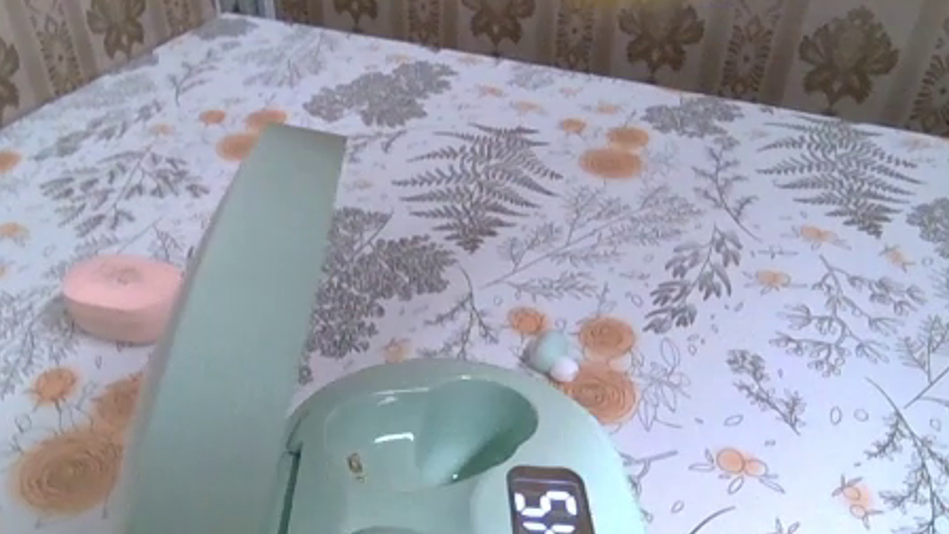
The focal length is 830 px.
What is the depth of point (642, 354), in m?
0.39
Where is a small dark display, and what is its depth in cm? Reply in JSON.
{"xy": [553, 522], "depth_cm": 8.3}
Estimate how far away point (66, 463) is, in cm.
33.5
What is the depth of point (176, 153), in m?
0.54
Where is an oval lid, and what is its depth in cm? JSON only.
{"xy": [206, 414], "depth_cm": 5.4}
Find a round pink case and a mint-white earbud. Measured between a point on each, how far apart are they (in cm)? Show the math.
Round pink case: pixel (121, 293), depth ≈ 38.0 cm
Mint-white earbud: pixel (553, 350), depth ≈ 38.6 cm
Gap across the image ≈ 20.2 cm
Depth gap = 38.6 - 38.0 = 0.6 cm
Straight-line distance = √(gap across the image² + depth gap²) = √(20.2² + 0.6²) = 20.2 cm
